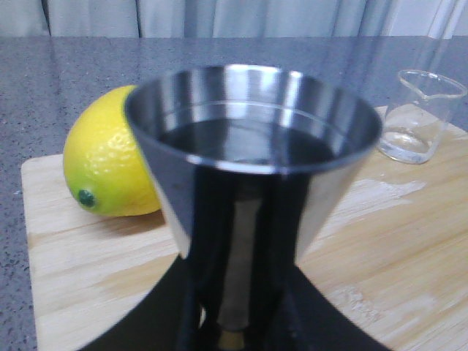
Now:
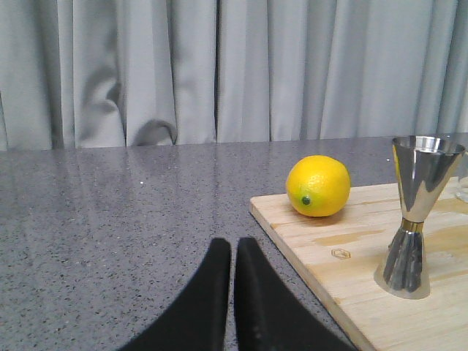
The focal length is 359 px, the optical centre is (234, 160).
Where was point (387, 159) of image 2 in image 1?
hidden
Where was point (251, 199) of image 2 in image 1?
[24, 165]
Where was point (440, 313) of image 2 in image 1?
out of view
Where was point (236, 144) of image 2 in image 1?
[81, 40]
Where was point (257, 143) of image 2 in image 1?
[114, 40]
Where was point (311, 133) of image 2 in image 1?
[202, 28]
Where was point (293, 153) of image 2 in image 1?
[166, 59]
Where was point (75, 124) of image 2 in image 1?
out of view
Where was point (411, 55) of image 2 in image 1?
out of view
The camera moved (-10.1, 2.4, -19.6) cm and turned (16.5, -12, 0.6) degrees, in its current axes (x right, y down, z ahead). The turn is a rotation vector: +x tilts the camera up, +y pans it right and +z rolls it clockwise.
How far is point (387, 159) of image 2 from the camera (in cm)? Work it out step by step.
Match in image 1: hidden, so can't triangulate
Depth by eye ≈ 66.9 cm
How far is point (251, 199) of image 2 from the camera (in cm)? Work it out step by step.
Match in image 1: (24, 165)
Lens distortion: small
Corrected for the turn = (24, 165) rotated by (-16.5, 12, -0.6) degrees = (109, 268)
Parallax in x = 109 − 251 = -142 px
Pixels from centre = 109 − 234 = -125 px
Depth = (focal length × move right − pixels from centre × move ahead) ÷ parallax = (359 × (-10.1) − (-125) × (-19.6)) ÷ (-142) = (-3625.9 − 2450) ÷ (-142) = -6075.9 ÷ (-142) = 42.8 cm
